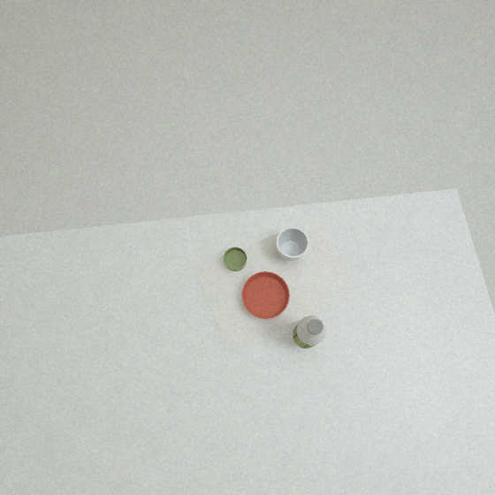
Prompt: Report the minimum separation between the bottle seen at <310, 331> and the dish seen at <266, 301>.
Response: 4 cm.

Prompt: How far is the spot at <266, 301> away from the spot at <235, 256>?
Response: 14 cm.

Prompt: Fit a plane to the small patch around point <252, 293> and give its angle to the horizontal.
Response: 0°.

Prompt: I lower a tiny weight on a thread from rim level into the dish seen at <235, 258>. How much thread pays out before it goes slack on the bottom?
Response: 2 cm.

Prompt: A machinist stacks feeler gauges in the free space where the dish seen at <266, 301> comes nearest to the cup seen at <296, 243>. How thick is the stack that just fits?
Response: 4 cm.

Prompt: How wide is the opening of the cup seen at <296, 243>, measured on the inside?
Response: 7 cm.

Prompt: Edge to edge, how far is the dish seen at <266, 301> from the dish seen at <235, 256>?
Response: 3 cm.

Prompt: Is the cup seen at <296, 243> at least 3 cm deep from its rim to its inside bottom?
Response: Yes.

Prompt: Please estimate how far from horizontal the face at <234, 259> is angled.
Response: 0°.

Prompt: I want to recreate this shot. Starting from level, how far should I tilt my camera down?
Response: 72°.

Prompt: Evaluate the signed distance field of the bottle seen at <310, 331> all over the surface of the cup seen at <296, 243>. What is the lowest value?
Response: 14 cm.

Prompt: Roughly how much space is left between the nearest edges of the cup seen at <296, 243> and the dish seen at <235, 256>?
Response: 8 cm.

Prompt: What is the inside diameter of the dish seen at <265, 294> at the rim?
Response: 11 cm.

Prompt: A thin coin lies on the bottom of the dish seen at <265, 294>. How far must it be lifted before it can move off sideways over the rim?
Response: 2 cm.

